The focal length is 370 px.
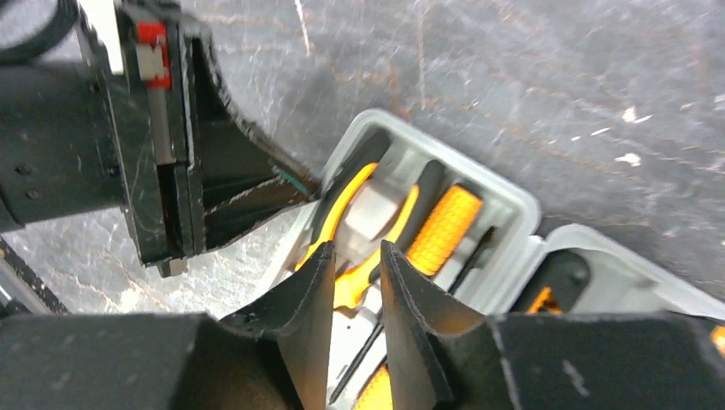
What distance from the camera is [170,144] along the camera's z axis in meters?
0.133

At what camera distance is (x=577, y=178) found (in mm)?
215

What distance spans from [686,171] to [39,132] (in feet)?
0.961

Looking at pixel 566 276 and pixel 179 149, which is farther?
pixel 566 276

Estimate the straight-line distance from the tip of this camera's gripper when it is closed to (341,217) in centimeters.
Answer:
7.9

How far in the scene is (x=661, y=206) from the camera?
0.204 m

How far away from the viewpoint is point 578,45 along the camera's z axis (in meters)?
0.213

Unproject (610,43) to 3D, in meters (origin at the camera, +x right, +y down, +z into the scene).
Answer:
(0.143, -0.093, 0.209)

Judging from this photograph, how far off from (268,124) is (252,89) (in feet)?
0.094

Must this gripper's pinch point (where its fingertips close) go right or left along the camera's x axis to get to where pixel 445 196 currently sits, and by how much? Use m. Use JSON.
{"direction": "right", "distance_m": 0.051}

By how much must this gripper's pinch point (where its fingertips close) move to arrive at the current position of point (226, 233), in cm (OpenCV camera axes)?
(-6.4, -0.4, 3.0)

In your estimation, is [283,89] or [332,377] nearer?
[332,377]

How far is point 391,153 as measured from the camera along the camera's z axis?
233 mm

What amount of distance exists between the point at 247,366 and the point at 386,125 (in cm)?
18.6

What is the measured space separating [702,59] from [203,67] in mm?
252

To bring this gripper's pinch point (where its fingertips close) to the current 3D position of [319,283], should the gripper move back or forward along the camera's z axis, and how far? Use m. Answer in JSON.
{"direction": "back", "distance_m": 0.051}

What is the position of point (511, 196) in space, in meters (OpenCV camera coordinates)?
(0.086, -0.006, 0.210)

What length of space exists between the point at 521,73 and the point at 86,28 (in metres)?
0.214

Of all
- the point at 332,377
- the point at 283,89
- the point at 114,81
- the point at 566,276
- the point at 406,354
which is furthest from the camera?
the point at 283,89

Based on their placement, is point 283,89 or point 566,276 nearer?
point 566,276

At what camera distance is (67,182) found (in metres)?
0.123

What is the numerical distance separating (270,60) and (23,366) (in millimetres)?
262

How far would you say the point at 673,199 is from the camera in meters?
0.203

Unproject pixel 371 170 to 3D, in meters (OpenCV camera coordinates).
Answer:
(0.006, -0.022, 0.221)

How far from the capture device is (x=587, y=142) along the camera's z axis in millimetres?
213

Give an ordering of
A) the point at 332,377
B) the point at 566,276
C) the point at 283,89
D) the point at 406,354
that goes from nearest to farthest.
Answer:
the point at 406,354 < the point at 566,276 < the point at 332,377 < the point at 283,89

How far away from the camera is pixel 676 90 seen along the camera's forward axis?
20.2 cm
